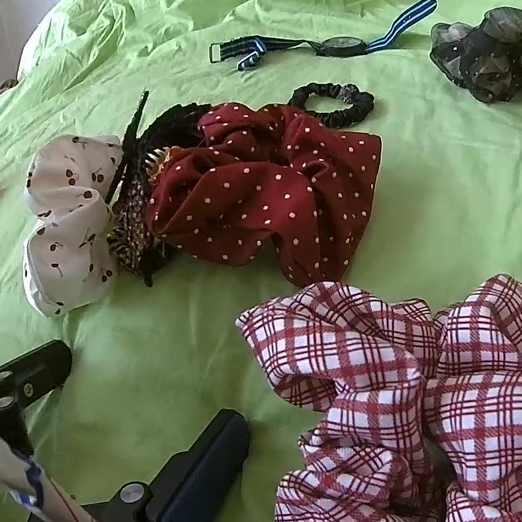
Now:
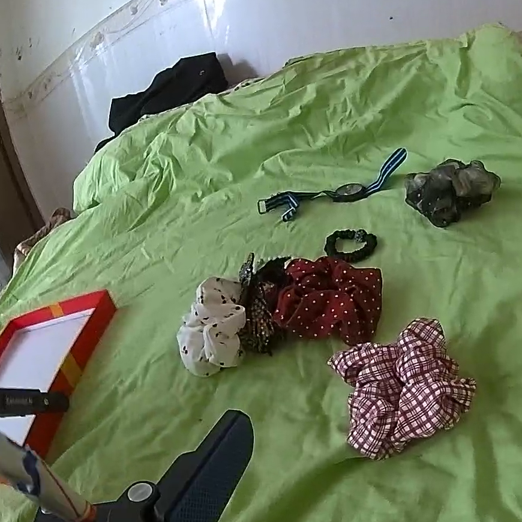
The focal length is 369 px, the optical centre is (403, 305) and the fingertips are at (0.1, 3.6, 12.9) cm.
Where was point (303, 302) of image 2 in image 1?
[203, 185]
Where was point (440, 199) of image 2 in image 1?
[495, 57]
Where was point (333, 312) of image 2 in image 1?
[265, 212]
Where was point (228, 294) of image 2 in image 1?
[87, 166]
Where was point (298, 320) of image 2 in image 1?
[189, 222]
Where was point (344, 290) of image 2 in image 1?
[300, 168]
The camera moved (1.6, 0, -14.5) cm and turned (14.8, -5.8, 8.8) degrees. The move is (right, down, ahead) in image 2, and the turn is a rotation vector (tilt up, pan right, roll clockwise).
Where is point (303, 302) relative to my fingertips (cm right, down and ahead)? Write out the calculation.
In image 1: (203, 185)
Lens distortion: too large to triangulate
Estimated depth ≈ 25.5 cm
Right of the camera ≈ -7.1 cm
Down from the camera ≈ -0.2 cm
From the fingertips = (right, down, depth) - fingertips = (-7.1, -0.2, 25.5) - (0.1, 3.6, 12.9) = (-7.2, -3.8, 12.6) cm
Between the fingers? no
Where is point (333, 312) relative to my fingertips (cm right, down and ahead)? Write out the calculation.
In image 1: (265, 212)
Lens distortion: too large to triangulate
Estimated depth ≈ 25.9 cm
Right of the camera = (x - centre x) · depth / focal length = (333 - 403) · 25.9 / 369 = -4.9 cm
Down from the camera = (y - centre y) · depth / focal length = (312 - 305) · 25.9 / 369 = 0.5 cm
From the fingertips = (right, down, depth) - fingertips = (-4.9, 0.5, 25.9) - (0.1, 3.6, 12.9) = (-5.0, -3.1, 13.0) cm
Between the fingers? no
